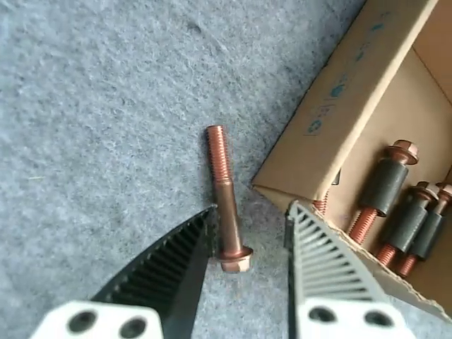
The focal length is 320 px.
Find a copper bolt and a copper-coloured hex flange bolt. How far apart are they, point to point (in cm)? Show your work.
Copper bolt: pixel (388, 252), depth ≈ 21.9 cm
Copper-coloured hex flange bolt: pixel (236, 254), depth ≈ 16.4 cm
Difference in the image plane ≈ 10.7 cm
Depth difference = 21.9 - 16.4 = 5.5 cm
Distance = √(difference in the image plane² + depth difference²) = √(10.7² + 5.5²) = 12.0 cm
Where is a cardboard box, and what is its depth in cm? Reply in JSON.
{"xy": [382, 91], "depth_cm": 14.6}
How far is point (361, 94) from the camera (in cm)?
14.9
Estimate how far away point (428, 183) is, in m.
0.234
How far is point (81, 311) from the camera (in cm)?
7.4
